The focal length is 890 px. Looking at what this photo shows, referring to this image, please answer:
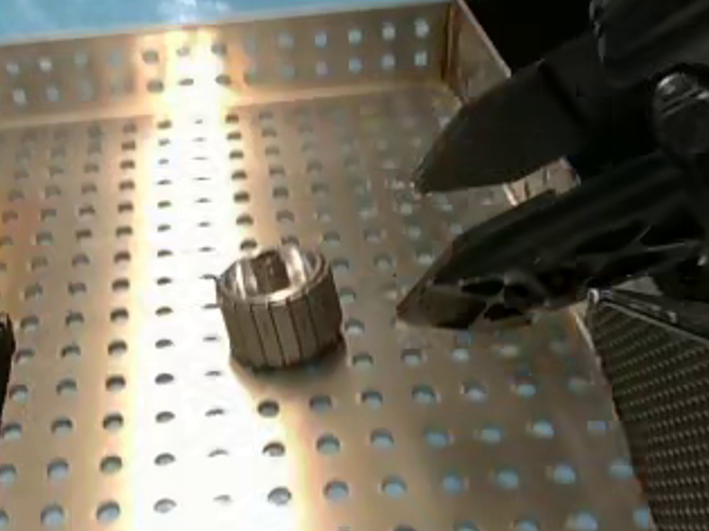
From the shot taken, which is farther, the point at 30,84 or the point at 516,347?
the point at 30,84

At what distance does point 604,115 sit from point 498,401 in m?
0.081

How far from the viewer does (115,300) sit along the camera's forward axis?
0.272 m

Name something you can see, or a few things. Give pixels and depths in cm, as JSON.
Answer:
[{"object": "roller", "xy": [282, 307], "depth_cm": 24.6}]

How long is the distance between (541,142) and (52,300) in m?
0.155

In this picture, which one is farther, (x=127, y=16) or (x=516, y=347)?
(x=127, y=16)

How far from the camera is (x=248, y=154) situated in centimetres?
33.5

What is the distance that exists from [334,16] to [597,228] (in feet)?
0.638

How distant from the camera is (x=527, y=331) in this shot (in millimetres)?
267

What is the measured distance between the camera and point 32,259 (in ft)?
0.938

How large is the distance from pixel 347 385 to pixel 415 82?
6.78 inches

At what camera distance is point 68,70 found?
1.155 feet

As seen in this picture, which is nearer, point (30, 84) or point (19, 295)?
point (19, 295)

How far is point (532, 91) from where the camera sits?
9.92 inches

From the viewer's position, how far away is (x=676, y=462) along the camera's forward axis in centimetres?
9.5

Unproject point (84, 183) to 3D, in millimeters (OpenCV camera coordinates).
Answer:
(-100, -30, 318)

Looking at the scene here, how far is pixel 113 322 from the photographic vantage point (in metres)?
0.265

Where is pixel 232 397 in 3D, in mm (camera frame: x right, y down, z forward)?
(-34, 36, 246)
